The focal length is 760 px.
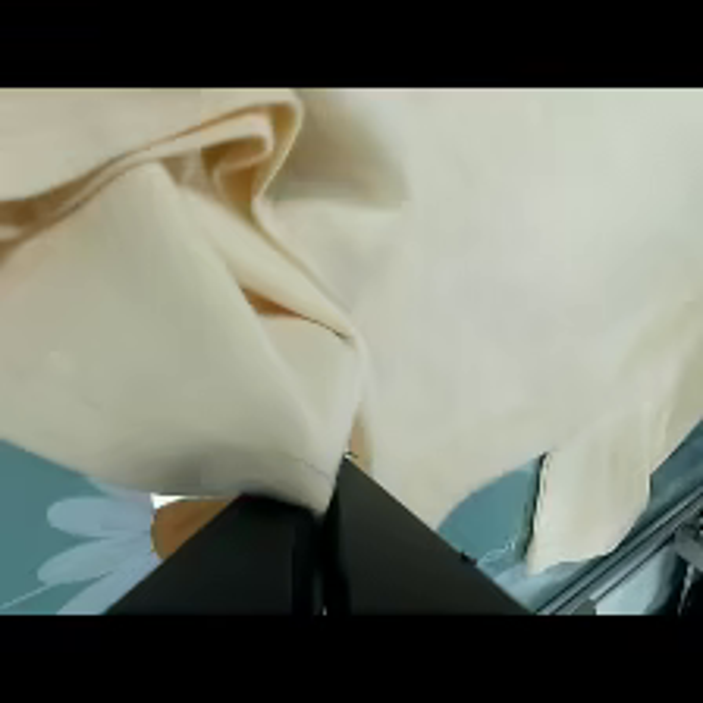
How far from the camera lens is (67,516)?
0.799 feet

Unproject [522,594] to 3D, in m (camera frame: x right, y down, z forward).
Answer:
(0.131, 0.156, 0.508)

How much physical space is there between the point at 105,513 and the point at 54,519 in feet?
0.06

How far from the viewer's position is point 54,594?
25.0 centimetres

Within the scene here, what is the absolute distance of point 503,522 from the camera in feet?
1.47

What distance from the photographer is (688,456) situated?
0.63m

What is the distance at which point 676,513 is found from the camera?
2.120ft

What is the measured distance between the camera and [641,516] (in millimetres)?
607

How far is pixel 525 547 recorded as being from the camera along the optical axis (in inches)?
19.03

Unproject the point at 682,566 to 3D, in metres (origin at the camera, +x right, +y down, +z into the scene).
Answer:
(0.330, 0.189, 0.702)

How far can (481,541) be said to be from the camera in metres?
0.44

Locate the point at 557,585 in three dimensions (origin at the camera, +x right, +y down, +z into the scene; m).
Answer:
(0.165, 0.159, 0.542)

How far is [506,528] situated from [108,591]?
0.27 metres

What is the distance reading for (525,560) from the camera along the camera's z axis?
490mm
